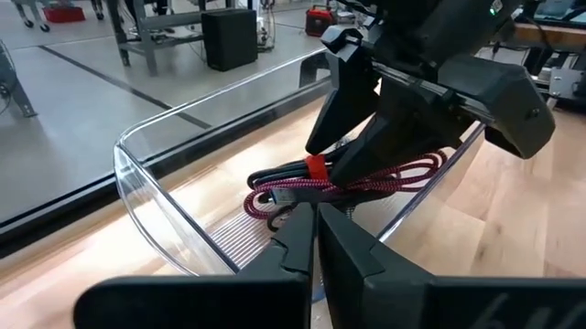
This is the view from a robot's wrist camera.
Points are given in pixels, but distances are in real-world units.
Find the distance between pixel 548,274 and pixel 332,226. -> 0.238 metres
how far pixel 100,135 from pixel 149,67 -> 1.410 metres
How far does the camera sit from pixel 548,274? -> 0.222 metres
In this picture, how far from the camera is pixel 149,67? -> 3.129 metres
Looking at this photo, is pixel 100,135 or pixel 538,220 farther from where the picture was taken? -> Pixel 100,135
